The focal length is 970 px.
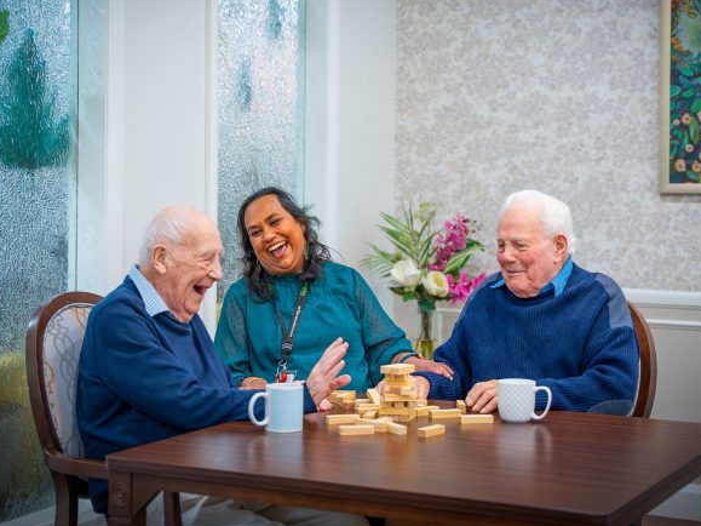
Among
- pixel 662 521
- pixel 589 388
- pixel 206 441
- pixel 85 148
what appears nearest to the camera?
pixel 206 441

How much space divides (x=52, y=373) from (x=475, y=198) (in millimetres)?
2822

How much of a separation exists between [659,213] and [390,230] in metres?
1.19

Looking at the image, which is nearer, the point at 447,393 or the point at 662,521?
the point at 447,393

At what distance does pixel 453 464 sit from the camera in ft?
5.27

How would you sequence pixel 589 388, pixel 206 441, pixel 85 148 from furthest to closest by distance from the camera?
pixel 85 148 > pixel 589 388 > pixel 206 441

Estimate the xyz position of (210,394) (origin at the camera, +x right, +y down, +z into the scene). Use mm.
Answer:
(-290, 271, 2010)

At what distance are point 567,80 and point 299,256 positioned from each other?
194 cm

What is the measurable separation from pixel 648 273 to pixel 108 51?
2536mm

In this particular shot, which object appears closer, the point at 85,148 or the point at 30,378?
the point at 30,378

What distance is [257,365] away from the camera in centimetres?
303

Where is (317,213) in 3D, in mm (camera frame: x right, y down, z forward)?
(-144, -216, 4281)

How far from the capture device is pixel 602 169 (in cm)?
438

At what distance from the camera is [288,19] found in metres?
4.15

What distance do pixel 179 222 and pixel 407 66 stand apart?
2.76 m

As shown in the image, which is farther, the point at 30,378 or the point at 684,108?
the point at 684,108

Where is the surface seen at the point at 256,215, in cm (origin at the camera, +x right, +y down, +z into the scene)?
(-30, -15, 311)

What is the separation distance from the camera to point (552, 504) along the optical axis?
1.34 meters

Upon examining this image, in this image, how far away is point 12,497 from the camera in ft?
9.08

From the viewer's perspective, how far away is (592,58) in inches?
173

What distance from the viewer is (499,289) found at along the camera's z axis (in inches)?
104

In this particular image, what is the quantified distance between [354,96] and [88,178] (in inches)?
68.7

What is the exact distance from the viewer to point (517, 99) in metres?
4.55
